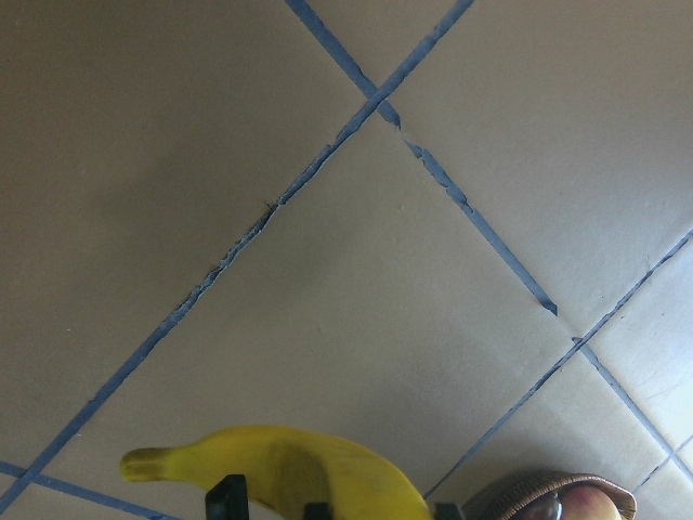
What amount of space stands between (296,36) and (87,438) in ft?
1.117

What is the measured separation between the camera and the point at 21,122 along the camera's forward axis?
0.290m

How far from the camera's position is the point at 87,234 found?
33.1 cm

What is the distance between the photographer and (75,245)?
33.1cm

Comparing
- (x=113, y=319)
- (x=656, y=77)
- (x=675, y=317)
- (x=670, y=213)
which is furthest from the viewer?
(x=675, y=317)

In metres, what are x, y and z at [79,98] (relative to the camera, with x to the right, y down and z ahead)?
(-0.158, -0.097, 0.296)

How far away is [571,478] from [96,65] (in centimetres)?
68.0

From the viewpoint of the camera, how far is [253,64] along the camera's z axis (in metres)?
0.324

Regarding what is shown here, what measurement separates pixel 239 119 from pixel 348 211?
0.358ft

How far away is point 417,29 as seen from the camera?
13.90 inches

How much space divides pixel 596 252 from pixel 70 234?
1.579 feet

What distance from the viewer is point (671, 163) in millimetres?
509

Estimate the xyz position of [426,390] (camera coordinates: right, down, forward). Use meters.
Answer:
(0.082, 0.132, 0.520)

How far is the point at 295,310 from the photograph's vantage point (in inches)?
16.46

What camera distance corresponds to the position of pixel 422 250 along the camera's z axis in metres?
0.440

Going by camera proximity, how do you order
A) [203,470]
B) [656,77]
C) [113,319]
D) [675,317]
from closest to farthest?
[203,470] → [113,319] → [656,77] → [675,317]

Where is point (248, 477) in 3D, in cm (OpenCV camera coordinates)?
(-4.2, 9.2, 21.5)

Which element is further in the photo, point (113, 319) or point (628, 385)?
point (628, 385)

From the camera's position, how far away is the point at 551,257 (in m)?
0.503

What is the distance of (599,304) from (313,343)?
1.106 ft

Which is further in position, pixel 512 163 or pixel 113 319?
pixel 512 163

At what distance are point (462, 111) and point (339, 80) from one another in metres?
0.107

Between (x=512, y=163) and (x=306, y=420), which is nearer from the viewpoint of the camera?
(x=512, y=163)
